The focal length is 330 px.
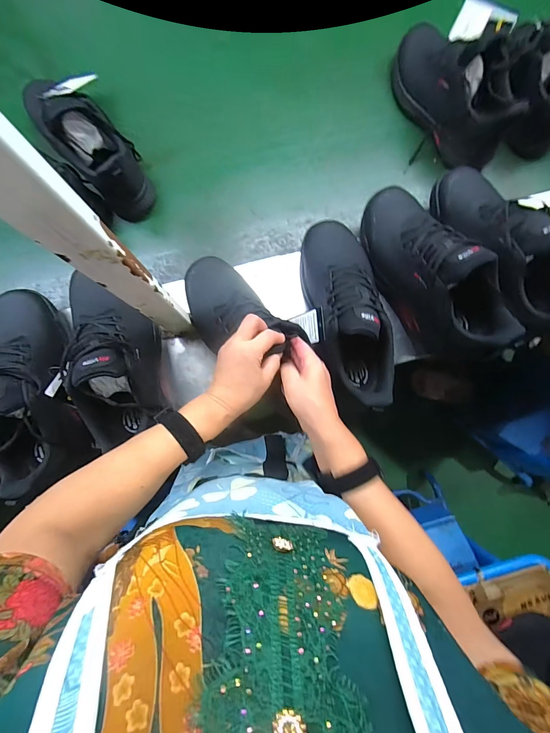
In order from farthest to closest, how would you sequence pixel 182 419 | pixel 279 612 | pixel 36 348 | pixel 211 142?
pixel 211 142
pixel 36 348
pixel 182 419
pixel 279 612

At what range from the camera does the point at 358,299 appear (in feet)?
1.467

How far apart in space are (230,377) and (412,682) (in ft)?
0.936

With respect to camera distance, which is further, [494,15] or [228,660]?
[494,15]

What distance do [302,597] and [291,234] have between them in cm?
56.8

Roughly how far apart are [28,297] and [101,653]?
527mm

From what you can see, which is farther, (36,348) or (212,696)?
(36,348)

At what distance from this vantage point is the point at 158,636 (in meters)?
0.151

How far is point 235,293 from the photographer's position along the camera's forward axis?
0.487m

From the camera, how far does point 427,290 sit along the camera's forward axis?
1.564 feet

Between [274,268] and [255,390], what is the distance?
28.7cm

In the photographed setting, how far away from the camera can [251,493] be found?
308mm

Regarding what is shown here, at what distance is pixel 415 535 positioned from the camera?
0.314 metres

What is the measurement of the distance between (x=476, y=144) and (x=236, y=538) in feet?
2.350

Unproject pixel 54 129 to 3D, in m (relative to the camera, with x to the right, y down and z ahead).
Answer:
(-0.328, -0.353, 0.485)

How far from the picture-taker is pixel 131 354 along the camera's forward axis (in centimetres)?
44.8

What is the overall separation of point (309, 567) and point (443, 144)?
2.415ft

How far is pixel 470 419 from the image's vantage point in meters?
1.160

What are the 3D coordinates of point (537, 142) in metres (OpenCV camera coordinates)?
(0.491, -0.421, 0.610)

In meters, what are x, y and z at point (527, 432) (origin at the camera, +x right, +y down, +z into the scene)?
(0.805, 0.208, 1.043)

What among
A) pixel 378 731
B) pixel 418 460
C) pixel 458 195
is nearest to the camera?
pixel 378 731

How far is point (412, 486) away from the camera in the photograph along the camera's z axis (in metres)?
1.192

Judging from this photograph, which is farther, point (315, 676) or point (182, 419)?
point (182, 419)
